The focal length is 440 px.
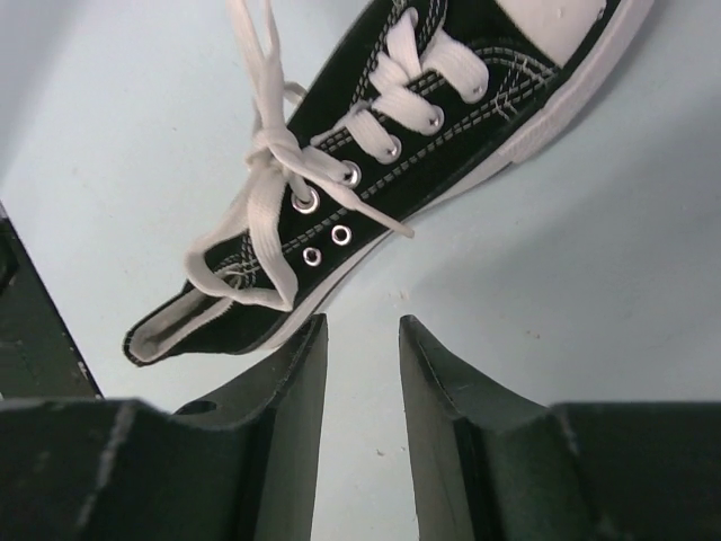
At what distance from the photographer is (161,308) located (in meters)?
0.194

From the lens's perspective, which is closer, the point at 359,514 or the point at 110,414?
the point at 110,414

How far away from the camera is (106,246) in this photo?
1.012 ft

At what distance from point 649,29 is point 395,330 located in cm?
15.5

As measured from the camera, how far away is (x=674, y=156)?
156mm

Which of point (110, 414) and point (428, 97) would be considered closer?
point (110, 414)

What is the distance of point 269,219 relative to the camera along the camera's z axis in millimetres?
142

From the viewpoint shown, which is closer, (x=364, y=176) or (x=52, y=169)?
(x=364, y=176)

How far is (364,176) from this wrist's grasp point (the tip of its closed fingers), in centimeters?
5.0

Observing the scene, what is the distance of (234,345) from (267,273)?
2.65 inches

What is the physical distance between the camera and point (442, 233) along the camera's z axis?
0.649 ft

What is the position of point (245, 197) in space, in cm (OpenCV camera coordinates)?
(-3.9, -2.4, 14.2)

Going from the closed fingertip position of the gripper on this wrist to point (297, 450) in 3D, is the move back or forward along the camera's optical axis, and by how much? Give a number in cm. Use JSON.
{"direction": "back", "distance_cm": 6.4}

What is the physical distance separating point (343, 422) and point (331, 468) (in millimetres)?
29

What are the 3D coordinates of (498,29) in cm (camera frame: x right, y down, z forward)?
(4.2, -7.6, 13.6)

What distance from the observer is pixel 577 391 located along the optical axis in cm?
17.8

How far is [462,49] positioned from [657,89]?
0.261 feet

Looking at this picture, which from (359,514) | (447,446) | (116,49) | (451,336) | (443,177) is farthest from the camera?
(116,49)

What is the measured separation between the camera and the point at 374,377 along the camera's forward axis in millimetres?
220

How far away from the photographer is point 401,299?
0.688 ft

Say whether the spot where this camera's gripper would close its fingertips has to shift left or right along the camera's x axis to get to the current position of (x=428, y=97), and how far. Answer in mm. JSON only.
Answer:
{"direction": "right", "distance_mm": 22}

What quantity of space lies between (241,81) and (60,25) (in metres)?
0.179

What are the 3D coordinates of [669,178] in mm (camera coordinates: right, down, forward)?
(110, -34, 157)

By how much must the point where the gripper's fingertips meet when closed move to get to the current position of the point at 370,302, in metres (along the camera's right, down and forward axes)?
(0.003, -0.002, 0.068)

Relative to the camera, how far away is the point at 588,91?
0.148m

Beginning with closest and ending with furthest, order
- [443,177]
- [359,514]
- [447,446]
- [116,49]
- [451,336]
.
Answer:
[447,446], [443,177], [451,336], [359,514], [116,49]

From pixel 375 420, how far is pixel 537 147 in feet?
0.483
